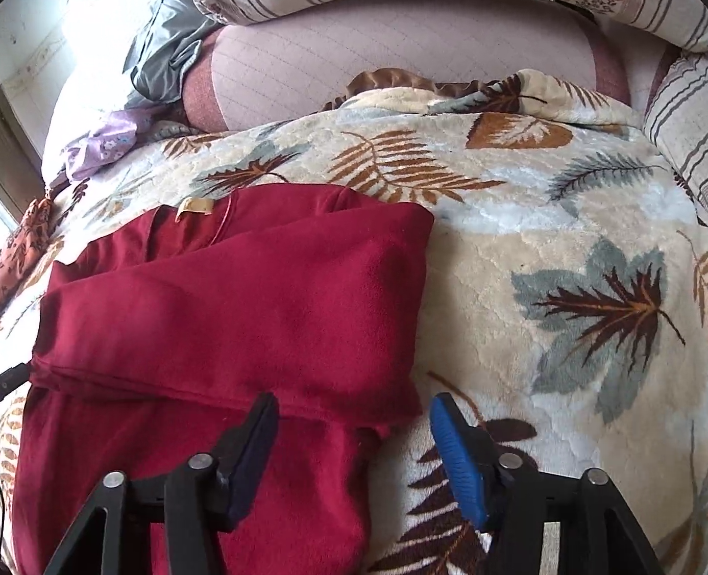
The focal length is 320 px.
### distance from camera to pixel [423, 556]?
About 10.2 centimetres from the camera.

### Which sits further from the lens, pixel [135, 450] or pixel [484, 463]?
It's pixel [135, 450].

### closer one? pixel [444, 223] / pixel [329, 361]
That's pixel [329, 361].

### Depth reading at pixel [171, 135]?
It's 45.1 centimetres away.

